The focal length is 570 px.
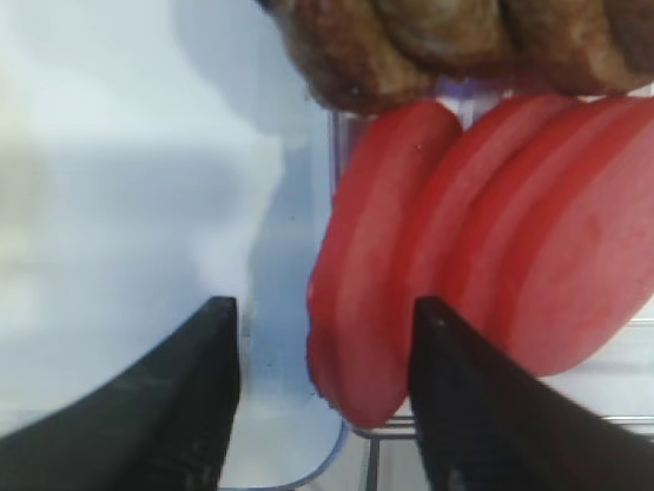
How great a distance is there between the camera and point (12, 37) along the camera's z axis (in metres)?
0.167

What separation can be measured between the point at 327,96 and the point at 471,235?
46 mm

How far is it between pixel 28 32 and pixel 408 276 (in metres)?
0.131

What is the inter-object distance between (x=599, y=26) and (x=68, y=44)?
141 millimetres

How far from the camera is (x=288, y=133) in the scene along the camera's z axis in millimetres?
175

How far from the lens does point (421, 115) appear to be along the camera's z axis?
0.413 feet

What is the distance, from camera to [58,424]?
71 millimetres

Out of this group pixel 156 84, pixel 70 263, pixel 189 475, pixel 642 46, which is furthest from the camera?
pixel 70 263

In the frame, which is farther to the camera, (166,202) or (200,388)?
(166,202)

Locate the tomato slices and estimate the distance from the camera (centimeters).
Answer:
(512, 257), 13.2 centimeters

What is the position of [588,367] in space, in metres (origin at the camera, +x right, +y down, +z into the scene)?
(0.090, 0.042, 0.202)

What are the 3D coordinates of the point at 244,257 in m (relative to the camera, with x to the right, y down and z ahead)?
(-0.027, 0.004, 0.190)

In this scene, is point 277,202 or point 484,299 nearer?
point 484,299

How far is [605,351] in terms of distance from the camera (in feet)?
0.653

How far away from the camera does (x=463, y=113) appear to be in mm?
166

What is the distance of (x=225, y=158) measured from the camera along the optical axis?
7.02 inches

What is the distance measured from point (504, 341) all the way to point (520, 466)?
8.4 centimetres

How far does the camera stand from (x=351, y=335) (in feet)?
0.407
